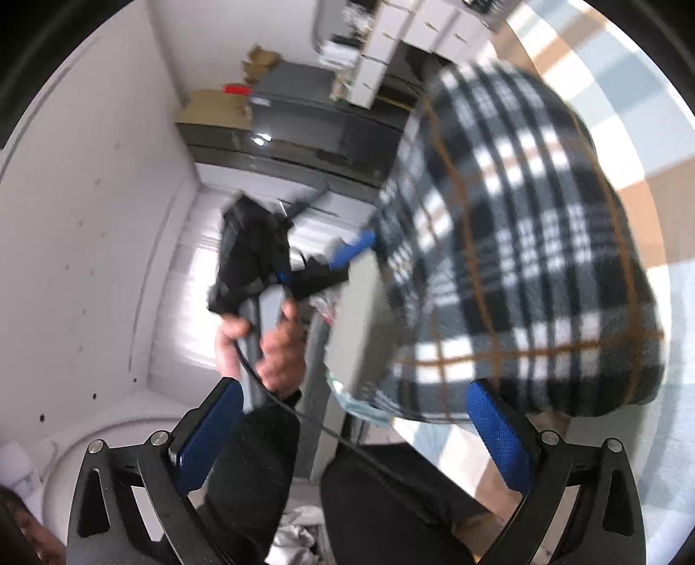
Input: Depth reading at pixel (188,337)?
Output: Roughly 107.5 inches.
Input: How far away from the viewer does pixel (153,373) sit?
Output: Roughly 100.4 inches.
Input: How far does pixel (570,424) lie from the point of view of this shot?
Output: Roughly 4.0 inches.
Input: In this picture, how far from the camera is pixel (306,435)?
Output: Roughly 65.0 inches.
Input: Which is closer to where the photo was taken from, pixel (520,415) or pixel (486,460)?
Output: Pixel (520,415).
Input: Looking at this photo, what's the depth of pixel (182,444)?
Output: Roughly 2.4 inches.
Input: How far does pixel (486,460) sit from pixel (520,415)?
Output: Roughly 4.4 inches.
